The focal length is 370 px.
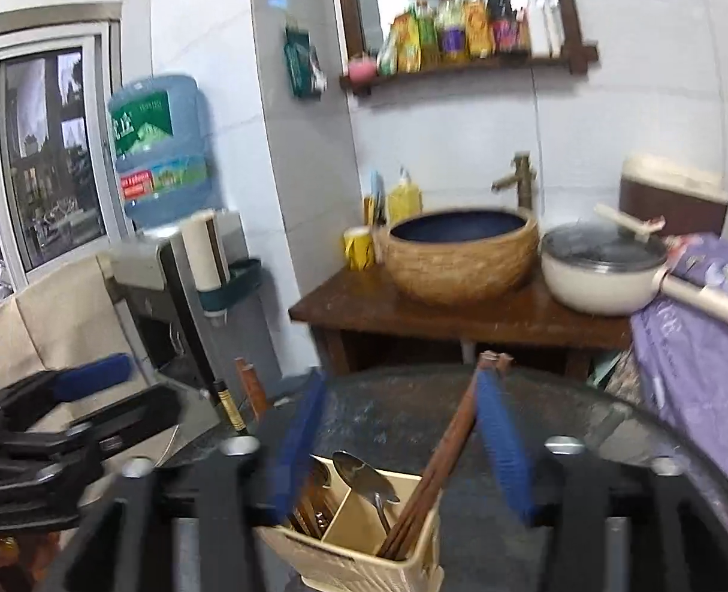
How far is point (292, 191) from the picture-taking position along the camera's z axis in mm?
930

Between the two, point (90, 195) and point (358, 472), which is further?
point (90, 195)

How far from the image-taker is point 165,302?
0.826m

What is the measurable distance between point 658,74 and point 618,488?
1124 millimetres

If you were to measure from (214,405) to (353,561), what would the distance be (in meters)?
0.858

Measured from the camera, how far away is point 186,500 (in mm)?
69

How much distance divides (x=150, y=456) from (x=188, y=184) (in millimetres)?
893

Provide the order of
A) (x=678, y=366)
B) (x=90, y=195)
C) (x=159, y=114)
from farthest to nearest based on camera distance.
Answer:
(x=90, y=195) → (x=159, y=114) → (x=678, y=366)

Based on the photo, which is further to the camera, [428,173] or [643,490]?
[428,173]

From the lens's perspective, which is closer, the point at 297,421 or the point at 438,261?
the point at 297,421

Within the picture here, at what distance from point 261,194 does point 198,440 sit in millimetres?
625

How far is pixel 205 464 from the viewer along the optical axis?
0.256 feet

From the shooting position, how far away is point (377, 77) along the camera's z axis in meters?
0.941

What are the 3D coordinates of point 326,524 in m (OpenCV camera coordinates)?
(-0.036, 0.197, 0.274)

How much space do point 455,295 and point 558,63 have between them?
2.230 ft

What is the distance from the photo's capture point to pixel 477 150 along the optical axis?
3.231 ft

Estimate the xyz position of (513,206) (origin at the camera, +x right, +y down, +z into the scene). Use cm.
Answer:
(43.9, -26.6, 100.6)

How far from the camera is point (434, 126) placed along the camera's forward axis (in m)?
1.012

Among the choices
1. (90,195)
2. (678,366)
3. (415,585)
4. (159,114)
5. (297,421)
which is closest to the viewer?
(297,421)

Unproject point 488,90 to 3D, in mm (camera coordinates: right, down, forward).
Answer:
(344, -586, 890)

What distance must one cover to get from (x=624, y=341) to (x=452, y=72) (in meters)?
0.849

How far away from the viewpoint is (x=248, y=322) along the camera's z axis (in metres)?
1.041

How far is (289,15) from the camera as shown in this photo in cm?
80.1
